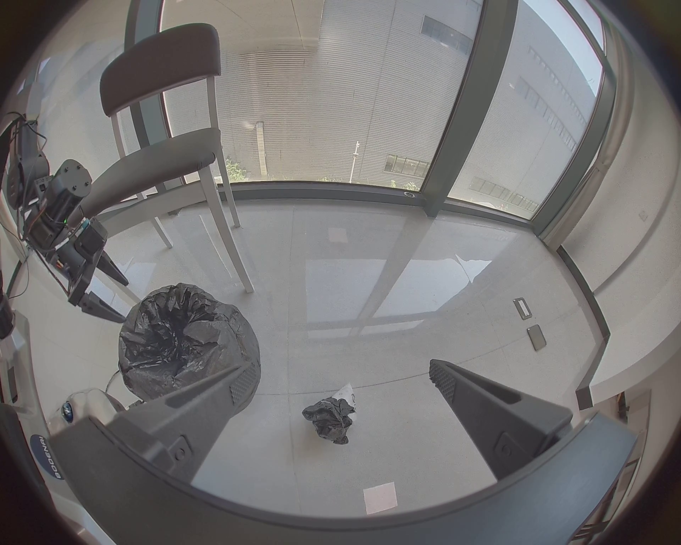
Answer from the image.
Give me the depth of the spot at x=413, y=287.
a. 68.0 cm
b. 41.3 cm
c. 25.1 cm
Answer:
a.
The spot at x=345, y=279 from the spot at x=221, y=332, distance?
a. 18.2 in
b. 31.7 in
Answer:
a.
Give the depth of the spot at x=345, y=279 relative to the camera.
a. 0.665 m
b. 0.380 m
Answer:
a.
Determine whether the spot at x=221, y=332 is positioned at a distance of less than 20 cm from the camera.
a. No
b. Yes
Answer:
a.
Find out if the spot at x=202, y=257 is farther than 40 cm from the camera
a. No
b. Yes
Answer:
b.
